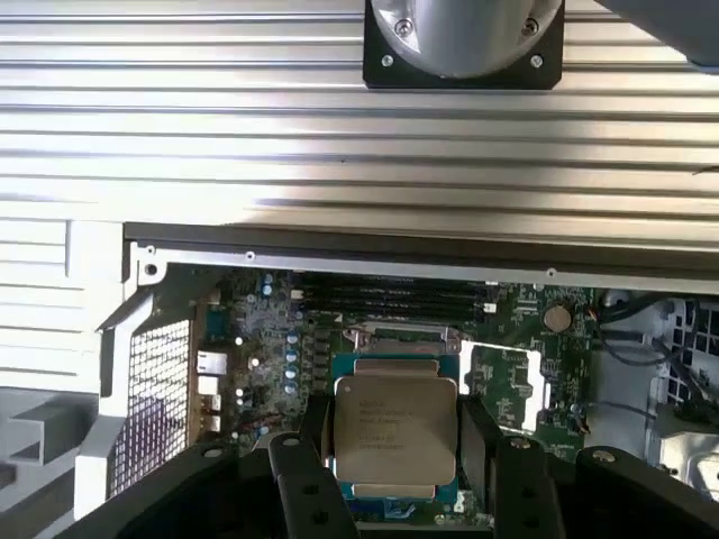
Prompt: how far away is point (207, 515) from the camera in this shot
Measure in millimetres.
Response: 97 mm

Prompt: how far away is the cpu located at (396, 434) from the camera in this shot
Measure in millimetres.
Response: 155 mm

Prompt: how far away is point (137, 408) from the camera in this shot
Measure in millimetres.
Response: 264 mm

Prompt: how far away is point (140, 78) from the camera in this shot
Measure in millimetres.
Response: 392 mm

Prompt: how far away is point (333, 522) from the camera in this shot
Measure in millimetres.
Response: 81 mm

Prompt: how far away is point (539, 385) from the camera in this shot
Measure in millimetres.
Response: 314 mm

